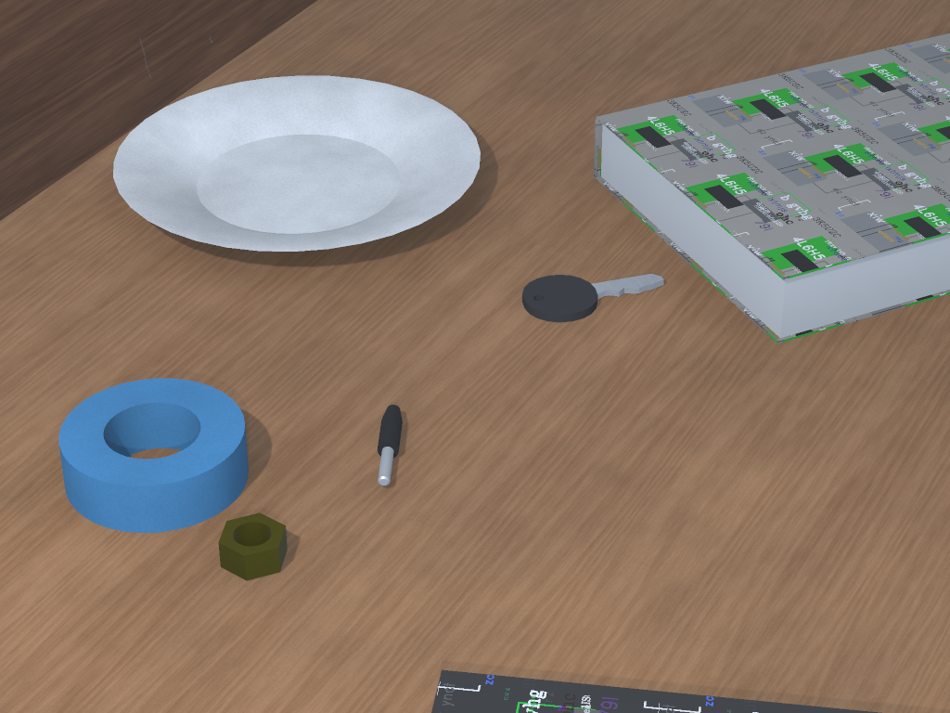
Depth reading at the point at [654, 37] in cm?
101.5
Along the viewing direction, how far away is the nut near [252, 546] in cm?
68.7
how much farther is the plate near [296, 163] compared to the plug near [389, 442]
Report lengths in cm.
16.9
Work out which of the point at [745, 224] and the point at [919, 589] is closer to the camera.
point at [919, 589]
